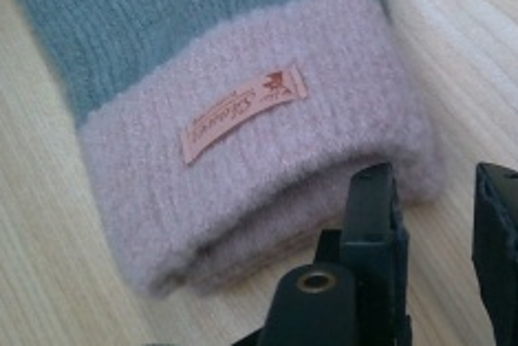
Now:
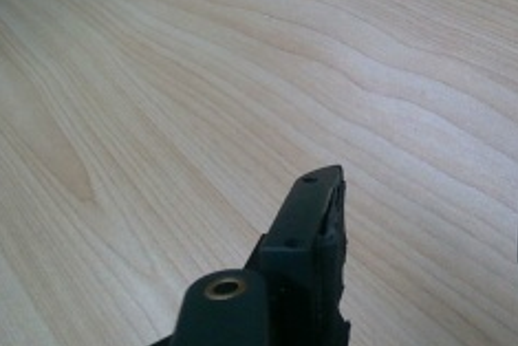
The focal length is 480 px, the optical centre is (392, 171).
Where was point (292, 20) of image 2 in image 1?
out of view
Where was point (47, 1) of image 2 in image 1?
out of view
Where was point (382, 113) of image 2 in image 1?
out of view
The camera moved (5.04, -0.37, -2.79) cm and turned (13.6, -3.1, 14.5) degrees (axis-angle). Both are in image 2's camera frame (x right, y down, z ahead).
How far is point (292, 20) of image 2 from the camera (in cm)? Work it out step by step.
Match in image 1: out of view, so can't triangulate
Estimated depth ~ 22.4 cm
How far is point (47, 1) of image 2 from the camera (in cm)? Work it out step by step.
Match in image 1: out of view, so can't triangulate
Estimated depth ~ 26.8 cm
